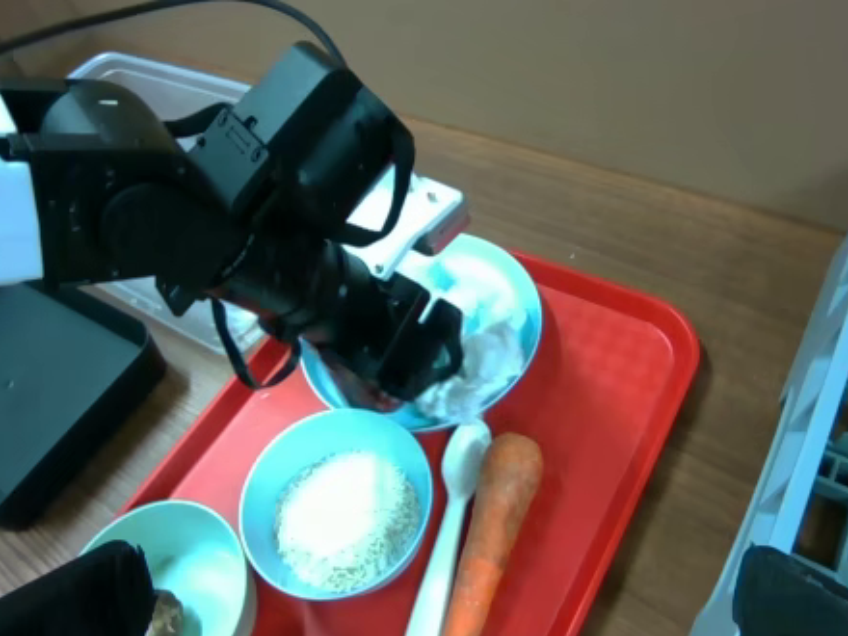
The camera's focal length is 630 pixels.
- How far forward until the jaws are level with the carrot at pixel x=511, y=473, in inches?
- 9.3 in
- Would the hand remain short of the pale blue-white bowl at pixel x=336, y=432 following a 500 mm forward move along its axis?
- No
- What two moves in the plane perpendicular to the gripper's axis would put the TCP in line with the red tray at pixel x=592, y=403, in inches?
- 4.1 in right / 5.7 in down
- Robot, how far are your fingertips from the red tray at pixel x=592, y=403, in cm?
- 35.4 cm
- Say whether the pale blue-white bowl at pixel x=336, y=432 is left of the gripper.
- Yes
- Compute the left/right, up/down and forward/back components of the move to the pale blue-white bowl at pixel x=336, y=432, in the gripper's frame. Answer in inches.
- 2.7 in left / 5.9 in down / 10.9 in forward
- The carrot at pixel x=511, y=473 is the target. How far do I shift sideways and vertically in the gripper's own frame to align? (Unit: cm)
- 4.2 cm right / 15.3 cm down
